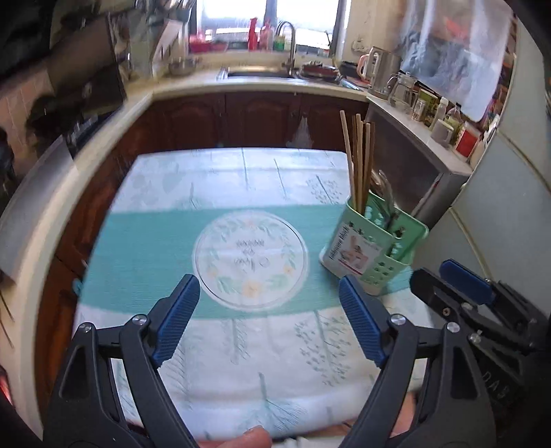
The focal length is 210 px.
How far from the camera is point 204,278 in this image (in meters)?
0.340

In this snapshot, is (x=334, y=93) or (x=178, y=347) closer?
(x=178, y=347)

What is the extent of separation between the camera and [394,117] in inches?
28.51

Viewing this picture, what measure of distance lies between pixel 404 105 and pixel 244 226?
1.012 m

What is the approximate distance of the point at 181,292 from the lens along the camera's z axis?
0.320 feet

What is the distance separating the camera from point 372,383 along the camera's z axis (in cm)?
22.8

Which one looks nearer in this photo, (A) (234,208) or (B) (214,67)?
(A) (234,208)

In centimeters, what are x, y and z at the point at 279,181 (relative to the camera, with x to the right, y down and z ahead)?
(2.2, -8.7, 52.1)

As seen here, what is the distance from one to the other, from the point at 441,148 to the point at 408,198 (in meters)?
0.259

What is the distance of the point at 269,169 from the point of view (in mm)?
551

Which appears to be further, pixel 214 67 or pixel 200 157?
pixel 214 67

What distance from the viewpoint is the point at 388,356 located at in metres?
0.059

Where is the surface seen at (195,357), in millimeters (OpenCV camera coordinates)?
(-112, 211, 250)

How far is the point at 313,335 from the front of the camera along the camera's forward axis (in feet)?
0.948

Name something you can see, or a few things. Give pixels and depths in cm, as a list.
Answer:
- green plastic utensil holder (373, 253): 28.0 cm

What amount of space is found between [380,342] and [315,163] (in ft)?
1.847

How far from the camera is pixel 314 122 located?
1.013m

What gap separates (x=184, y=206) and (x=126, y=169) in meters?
0.385
